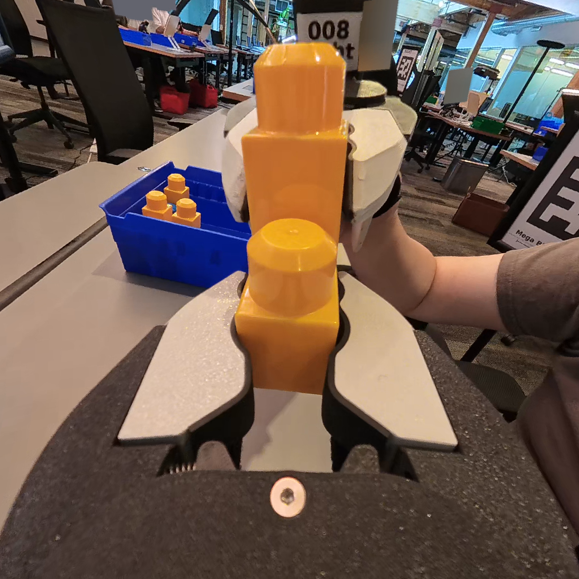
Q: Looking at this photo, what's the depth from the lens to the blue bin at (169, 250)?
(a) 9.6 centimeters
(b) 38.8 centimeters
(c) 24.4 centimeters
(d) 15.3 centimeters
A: b
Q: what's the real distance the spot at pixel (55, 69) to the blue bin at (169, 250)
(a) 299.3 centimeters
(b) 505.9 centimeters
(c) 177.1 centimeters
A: a
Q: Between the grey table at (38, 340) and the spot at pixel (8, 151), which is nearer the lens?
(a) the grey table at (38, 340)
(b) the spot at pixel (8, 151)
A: a
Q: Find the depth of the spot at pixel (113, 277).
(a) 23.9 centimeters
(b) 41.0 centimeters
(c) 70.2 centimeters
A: b
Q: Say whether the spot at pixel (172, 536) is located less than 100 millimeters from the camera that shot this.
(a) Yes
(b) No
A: a
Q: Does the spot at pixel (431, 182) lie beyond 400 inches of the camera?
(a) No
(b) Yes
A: a
